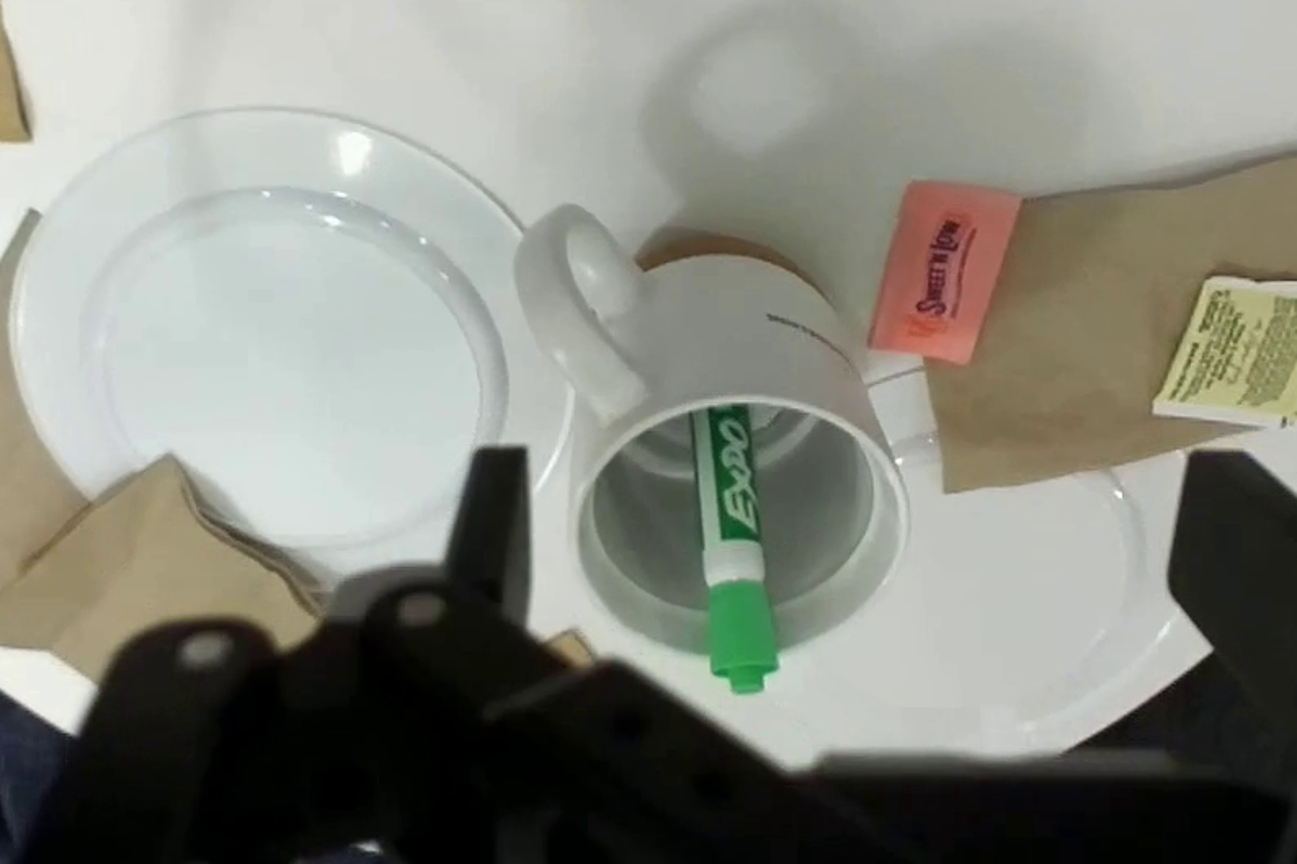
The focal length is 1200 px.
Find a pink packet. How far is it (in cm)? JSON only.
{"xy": [959, 218], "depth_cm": 38.7}
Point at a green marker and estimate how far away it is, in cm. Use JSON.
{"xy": [734, 564], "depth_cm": 32.6}
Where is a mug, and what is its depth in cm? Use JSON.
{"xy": [690, 335], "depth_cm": 31.7}
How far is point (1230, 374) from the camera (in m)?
0.418
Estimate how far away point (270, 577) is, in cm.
43.2
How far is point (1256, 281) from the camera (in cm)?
40.5
